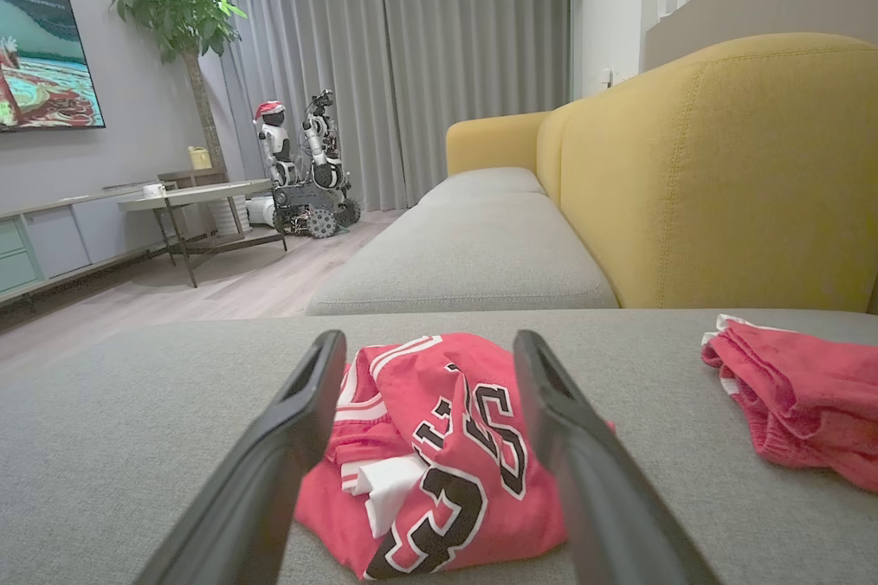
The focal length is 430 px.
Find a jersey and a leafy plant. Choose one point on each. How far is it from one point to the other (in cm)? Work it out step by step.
Jersey: pixel (455, 445), depth: about 20.7 cm
Leafy plant: pixel (178, 8), depth: about 276.9 cm
Offset across the image: about 265.0 cm
Depth offset = 276.9 - 20.7 = 256.2 cm
Total distance = sqrt(offset across the image^2 + depth offset^2) = sqrt(265.0^2 + 256.2^2) = 368.6 cm
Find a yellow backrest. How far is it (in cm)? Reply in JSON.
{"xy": [721, 181], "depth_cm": 54.4}
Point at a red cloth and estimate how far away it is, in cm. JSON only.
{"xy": [860, 410], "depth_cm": 22.5}
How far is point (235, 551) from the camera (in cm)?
6.2
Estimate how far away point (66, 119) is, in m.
2.24
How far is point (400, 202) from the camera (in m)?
3.89
